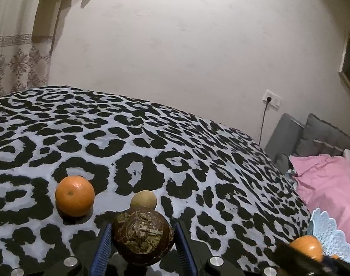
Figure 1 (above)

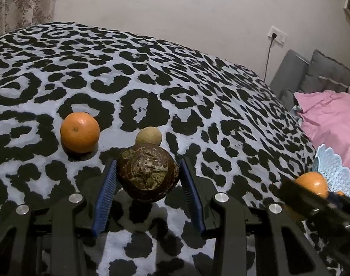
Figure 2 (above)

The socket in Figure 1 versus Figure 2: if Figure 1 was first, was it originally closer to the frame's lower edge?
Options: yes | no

yes

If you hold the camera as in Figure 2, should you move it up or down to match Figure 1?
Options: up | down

up

